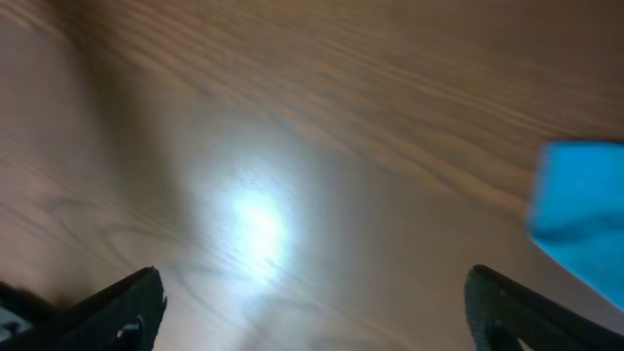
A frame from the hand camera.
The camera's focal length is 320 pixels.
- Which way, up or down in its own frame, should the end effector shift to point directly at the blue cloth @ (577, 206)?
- down
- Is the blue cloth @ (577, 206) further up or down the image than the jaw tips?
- up
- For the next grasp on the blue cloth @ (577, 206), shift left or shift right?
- right
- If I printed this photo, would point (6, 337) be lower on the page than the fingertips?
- yes
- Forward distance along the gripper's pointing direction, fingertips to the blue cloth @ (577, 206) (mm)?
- about 160 mm
